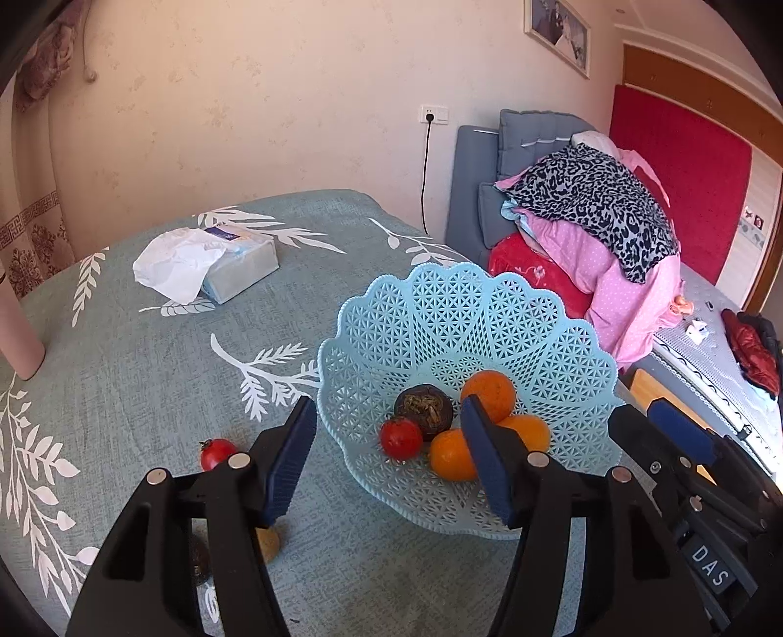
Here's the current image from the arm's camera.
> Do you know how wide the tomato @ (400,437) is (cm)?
2.6 centimeters, roughly.
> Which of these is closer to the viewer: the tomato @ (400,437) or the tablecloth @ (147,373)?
The tomato, I think.
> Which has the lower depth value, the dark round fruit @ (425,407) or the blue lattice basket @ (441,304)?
Looks like the dark round fruit.
